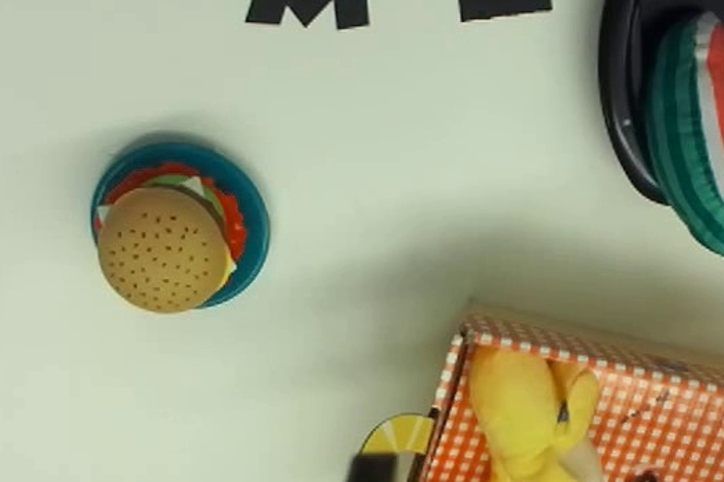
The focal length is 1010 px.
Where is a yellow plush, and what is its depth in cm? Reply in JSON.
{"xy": [531, 392], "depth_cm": 58.7}
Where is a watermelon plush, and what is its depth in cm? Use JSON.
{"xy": [709, 176], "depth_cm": 51.6}
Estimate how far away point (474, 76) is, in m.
0.56
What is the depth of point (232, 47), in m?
0.54
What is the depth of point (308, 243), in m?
0.60
